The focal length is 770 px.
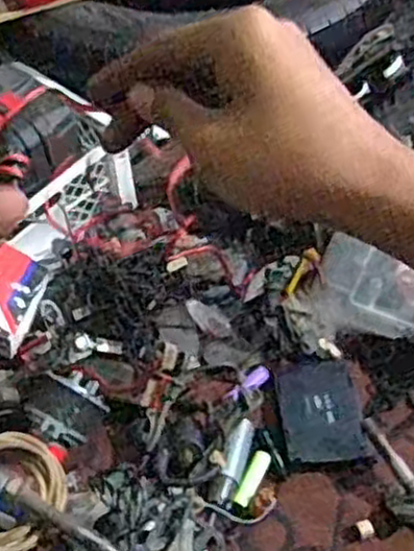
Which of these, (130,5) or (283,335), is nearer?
(283,335)

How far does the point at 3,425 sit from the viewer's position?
809 mm

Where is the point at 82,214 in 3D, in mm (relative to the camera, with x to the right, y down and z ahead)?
(-159, -75, 973)

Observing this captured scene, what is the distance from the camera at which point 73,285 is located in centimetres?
84.3

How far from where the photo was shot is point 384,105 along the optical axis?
1.020 metres

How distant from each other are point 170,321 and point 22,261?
0.643ft

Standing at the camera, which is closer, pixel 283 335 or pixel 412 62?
pixel 283 335

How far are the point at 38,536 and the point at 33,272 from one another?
0.275m

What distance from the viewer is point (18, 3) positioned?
3.231 ft

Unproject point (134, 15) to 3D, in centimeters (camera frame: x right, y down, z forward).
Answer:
(-9.6, -32.9, 101.5)

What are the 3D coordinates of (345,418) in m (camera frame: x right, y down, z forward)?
(0.155, 0.164, 0.871)

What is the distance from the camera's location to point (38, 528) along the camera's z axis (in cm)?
70.9

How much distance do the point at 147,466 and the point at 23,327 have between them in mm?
200

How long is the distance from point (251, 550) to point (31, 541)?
232mm

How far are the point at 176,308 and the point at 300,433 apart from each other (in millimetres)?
203

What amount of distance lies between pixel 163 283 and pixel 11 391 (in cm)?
20.6

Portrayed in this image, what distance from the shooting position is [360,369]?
91.7 centimetres

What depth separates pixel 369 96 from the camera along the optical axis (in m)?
1.023

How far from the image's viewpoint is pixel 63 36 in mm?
1011

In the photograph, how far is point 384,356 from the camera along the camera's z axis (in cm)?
91.9
